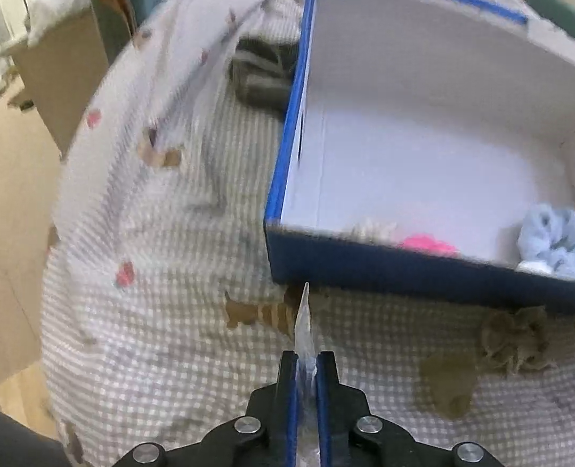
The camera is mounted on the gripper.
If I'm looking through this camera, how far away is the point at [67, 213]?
275 millimeters.
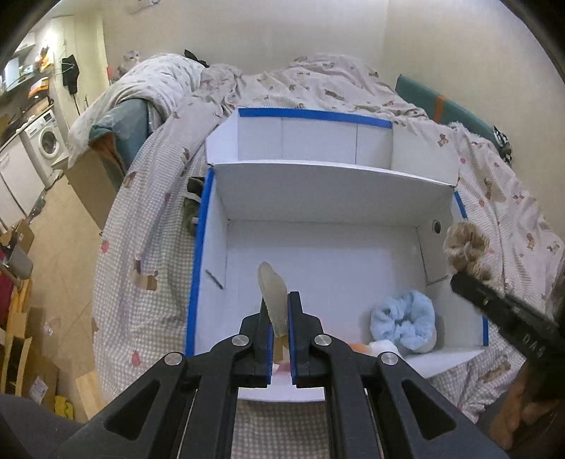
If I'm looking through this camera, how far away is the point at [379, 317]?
255 millimeters.
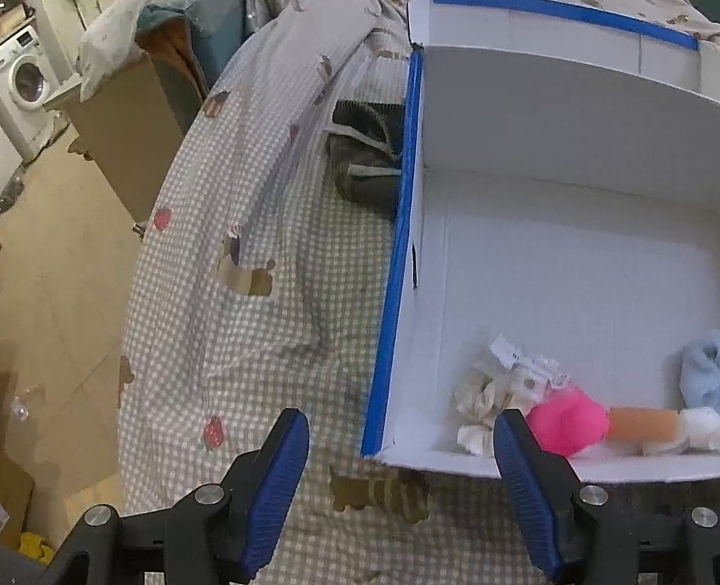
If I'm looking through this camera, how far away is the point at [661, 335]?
235 millimeters.
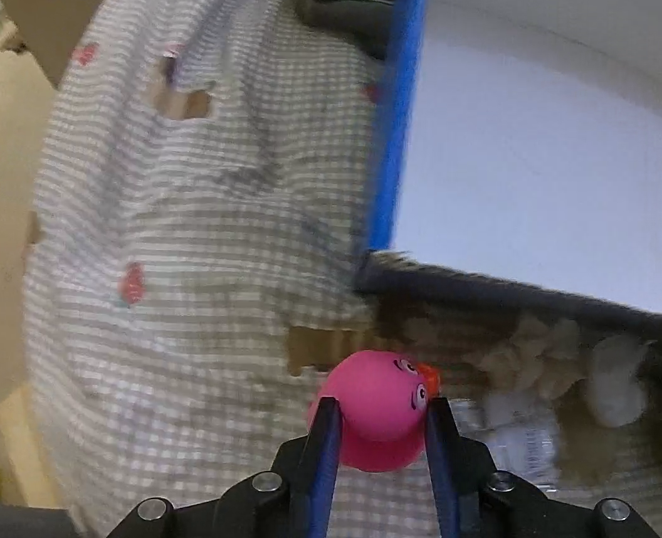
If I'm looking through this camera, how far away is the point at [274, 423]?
166 millimeters.
